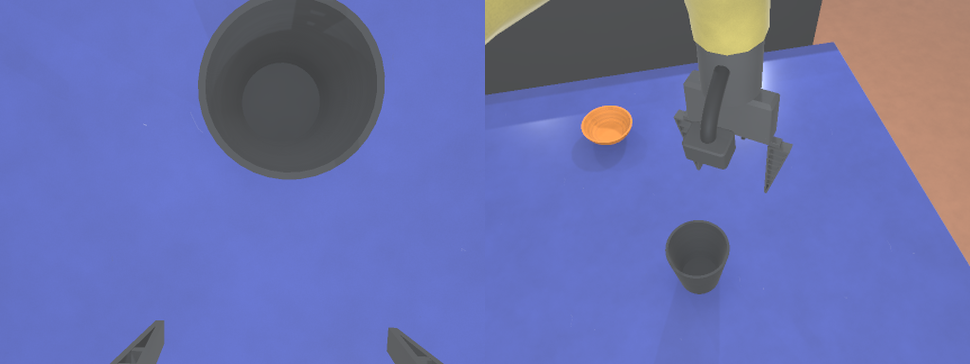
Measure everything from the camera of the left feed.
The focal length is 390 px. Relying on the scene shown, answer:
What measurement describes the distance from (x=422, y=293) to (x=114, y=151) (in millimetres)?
213

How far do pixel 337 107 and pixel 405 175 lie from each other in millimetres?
72

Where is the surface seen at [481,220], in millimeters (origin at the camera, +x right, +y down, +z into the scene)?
(146, 23, 235)

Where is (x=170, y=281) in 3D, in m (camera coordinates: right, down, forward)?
(-0.047, 0.065, 0.250)

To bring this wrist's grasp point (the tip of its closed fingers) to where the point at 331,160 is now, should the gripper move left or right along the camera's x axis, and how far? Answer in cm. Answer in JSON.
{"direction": "right", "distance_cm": 2.3}

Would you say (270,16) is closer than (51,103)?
Yes

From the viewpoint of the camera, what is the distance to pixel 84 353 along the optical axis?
0.849 ft

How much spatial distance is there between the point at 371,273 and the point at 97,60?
0.702ft

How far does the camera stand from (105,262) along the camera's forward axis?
250mm

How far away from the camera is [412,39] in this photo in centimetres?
22.5

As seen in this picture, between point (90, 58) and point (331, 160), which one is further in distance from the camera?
point (90, 58)

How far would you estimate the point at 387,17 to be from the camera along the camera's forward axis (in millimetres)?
224

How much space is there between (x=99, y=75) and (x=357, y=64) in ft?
0.507

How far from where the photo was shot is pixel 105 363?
0.259m

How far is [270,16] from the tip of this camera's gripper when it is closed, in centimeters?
13.0

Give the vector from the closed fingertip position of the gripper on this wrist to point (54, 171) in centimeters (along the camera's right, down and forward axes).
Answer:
(-13.2, -6.6, 9.6)

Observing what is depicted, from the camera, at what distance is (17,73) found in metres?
0.238

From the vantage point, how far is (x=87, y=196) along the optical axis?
245mm

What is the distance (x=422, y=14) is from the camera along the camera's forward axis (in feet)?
0.731

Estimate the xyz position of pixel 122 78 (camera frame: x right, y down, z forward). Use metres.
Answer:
(-0.073, -0.063, 0.235)

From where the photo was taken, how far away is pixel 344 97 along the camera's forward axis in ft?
0.617

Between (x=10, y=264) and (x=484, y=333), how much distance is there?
12.15 inches

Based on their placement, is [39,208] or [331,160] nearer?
[331,160]

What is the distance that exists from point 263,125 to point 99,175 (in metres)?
0.108
